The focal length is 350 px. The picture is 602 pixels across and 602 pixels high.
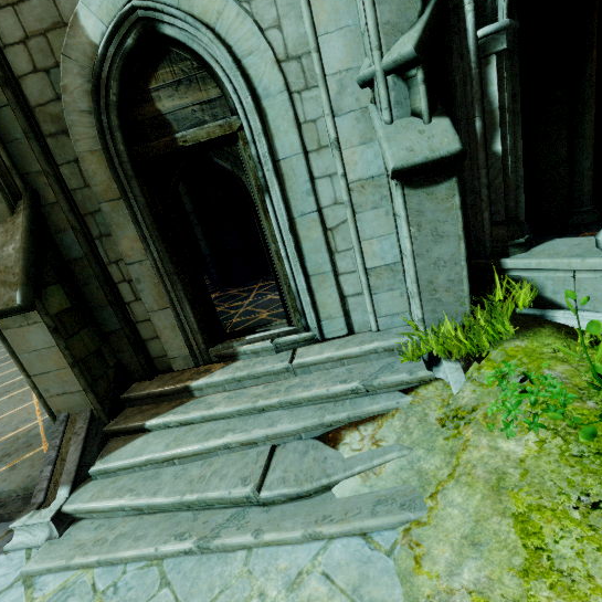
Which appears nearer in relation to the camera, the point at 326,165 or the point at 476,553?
the point at 476,553

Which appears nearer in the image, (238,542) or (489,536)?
(489,536)

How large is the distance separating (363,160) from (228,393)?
10.7ft

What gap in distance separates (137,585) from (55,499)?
167 centimetres

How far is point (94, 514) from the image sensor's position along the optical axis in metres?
3.75

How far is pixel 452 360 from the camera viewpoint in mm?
3314

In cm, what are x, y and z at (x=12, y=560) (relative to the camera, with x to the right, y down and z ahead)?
(-291, 264, 363)

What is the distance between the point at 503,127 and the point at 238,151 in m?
2.87

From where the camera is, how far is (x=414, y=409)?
3500mm

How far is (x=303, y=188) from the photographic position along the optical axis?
13.6 feet

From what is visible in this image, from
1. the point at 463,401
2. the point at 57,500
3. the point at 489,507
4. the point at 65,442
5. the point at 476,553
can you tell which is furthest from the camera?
the point at 65,442

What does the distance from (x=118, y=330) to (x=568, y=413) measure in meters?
5.18

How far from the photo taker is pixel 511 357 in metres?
3.35

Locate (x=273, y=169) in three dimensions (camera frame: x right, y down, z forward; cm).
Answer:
(-29, -146, 406)

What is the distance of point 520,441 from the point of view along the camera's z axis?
106 inches

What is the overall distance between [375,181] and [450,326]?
1.82m

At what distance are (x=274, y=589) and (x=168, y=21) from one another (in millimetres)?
5218

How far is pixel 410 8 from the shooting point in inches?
126

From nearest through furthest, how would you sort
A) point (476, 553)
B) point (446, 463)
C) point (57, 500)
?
point (476, 553), point (446, 463), point (57, 500)

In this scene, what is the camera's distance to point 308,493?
317 centimetres

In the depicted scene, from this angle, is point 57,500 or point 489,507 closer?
point 489,507

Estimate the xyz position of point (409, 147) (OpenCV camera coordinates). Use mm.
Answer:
(999, -1395, 3256)

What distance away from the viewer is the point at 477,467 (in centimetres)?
269
